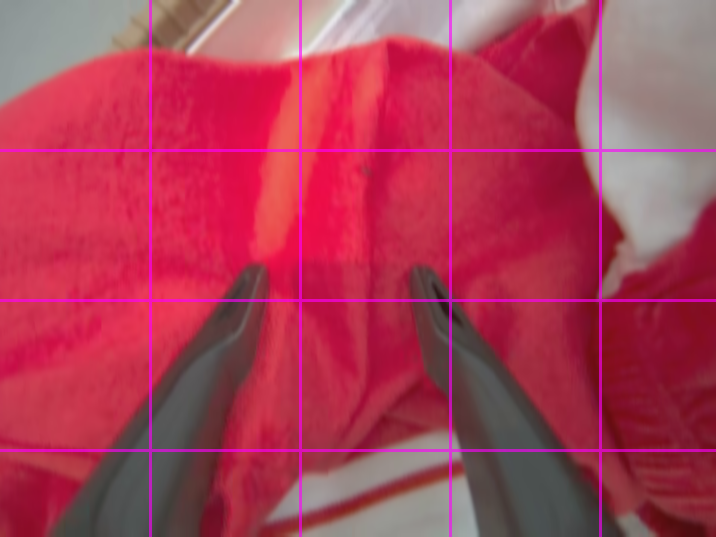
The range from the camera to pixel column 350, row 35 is 12.6 centimeters.
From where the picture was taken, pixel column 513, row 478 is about 6.2 centimeters away.
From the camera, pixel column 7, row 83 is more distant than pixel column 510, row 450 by 17.4 centimeters.
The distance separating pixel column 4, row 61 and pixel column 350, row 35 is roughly 29.8 centimeters.
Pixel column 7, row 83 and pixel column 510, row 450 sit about 37.7 centimeters from each other.
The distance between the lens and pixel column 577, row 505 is 5.6 centimeters.
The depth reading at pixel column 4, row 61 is 23.9 centimeters.
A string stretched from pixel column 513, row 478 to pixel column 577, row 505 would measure 0.9 centimeters.
